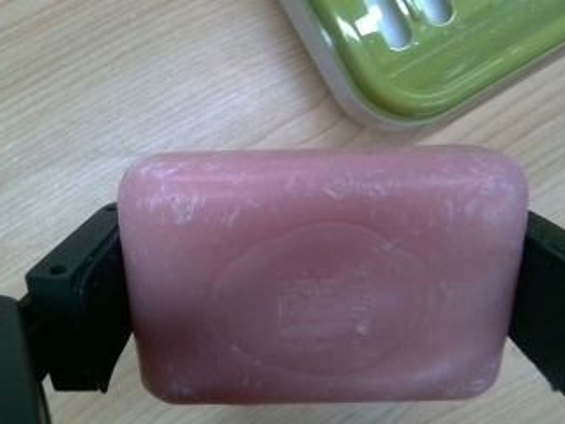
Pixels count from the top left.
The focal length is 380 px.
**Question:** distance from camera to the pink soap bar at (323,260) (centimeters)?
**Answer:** Around 7.1 cm.

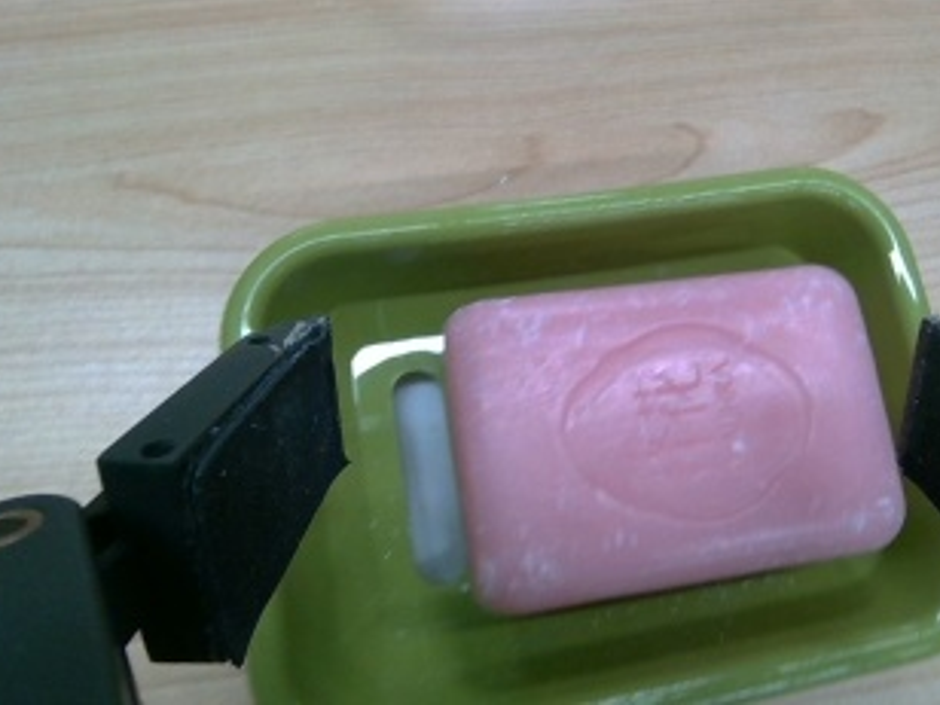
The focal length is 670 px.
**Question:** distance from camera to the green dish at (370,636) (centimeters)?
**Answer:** Around 12.4 cm.

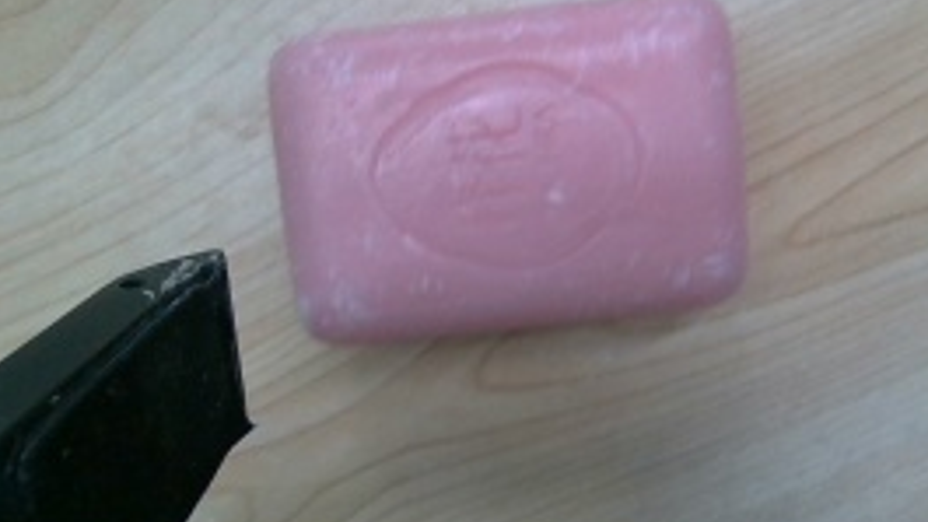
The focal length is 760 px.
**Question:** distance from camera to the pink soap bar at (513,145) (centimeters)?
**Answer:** Around 11.9 cm.

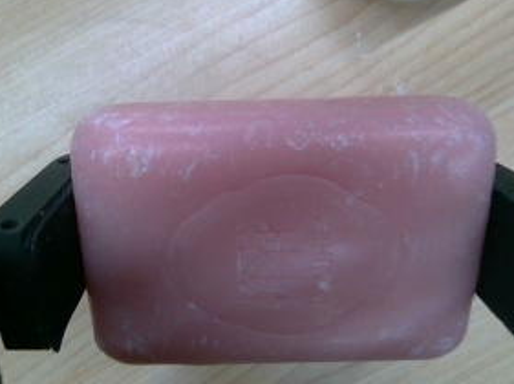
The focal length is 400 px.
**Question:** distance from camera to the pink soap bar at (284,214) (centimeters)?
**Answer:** Around 7.1 cm.

